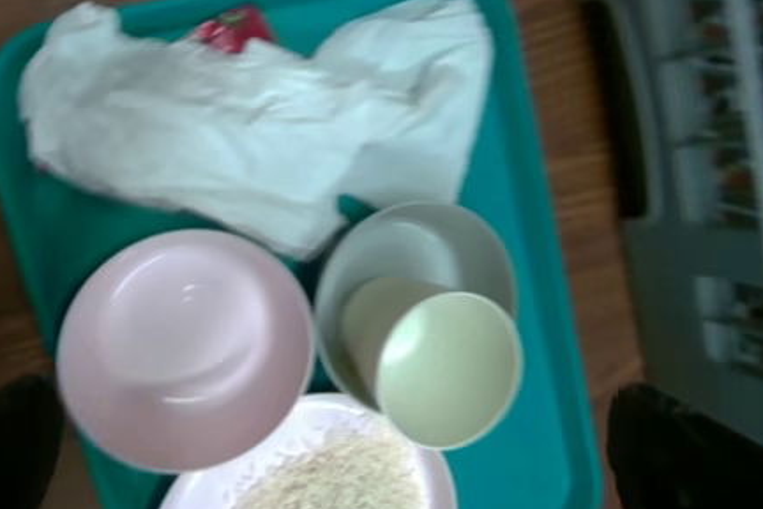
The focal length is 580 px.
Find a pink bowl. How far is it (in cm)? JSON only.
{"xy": [184, 343], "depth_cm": 31.6}
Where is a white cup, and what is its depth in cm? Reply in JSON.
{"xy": [431, 341], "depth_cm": 29.6}
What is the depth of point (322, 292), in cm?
30.2
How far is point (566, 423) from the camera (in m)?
0.402
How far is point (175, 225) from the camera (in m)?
0.315
